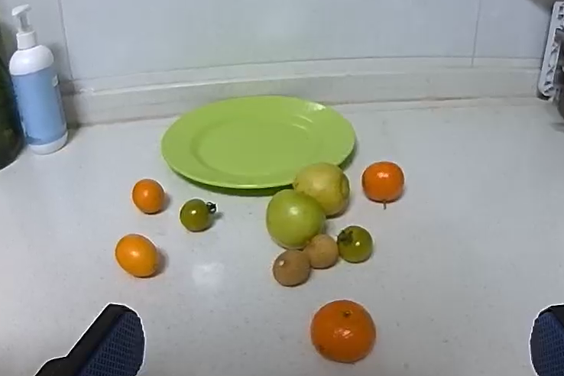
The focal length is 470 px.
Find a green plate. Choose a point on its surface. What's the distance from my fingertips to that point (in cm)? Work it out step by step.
Where the fingertips would meet: pixel (341, 296), depth ≈ 12.9 cm
Green plate: pixel (244, 143), depth ≈ 54.1 cm
Forward = object depth - fingertip depth = 54.1 - 12.9 = 41.2 cm
Right of the fingertips ≈ -11.0 cm
Down from the fingertips ≈ -6.4 cm
Total distance = sqrt(forward^2 + right^2 + down^2) = sqrt(41.2^2 + (-11.0)^2 + (-6.4)^2) = 43.1 cm
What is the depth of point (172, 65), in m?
0.596
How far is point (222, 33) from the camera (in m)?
0.589
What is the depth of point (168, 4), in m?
0.552
